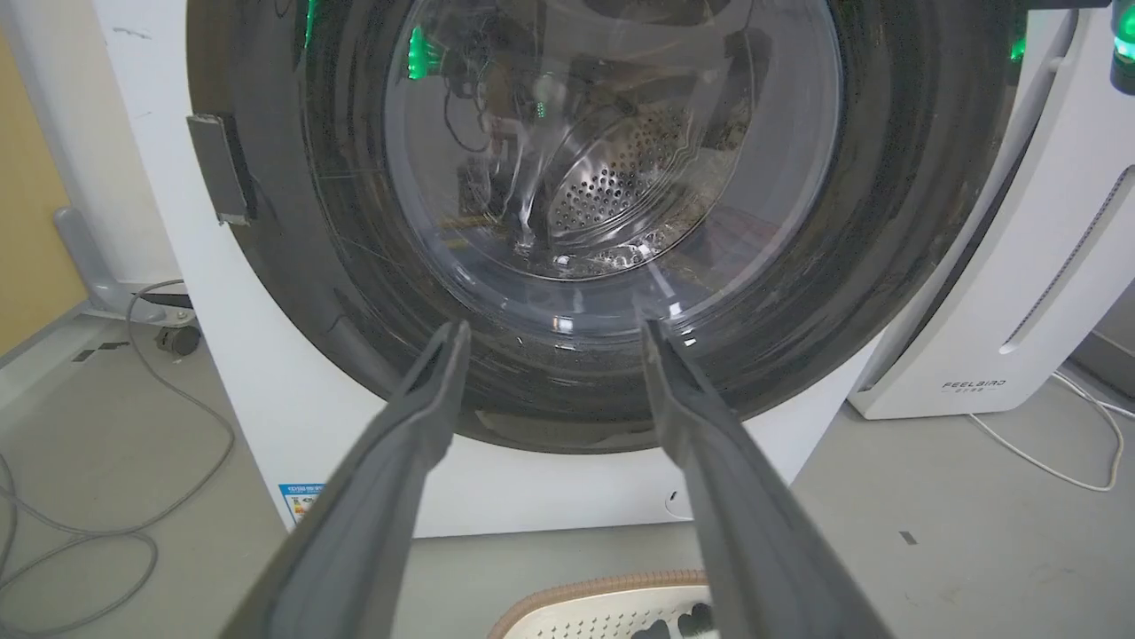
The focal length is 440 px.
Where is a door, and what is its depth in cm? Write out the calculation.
Position in the image: (355, 265)
Endpoints: (247, 227), (959, 227)
Size in pixels = 959 − 247 = 712 px
Actual size ≈ 47.2 cm
Distance = focal length × actual size ÷ size in pixels = 440 × 47.2 ÷ 712 = 29.2 cm
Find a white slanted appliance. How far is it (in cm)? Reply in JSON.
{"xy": [1001, 292], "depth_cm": 61.9}
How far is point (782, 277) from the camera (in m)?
0.347
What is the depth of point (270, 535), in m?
0.527
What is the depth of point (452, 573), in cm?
50.8
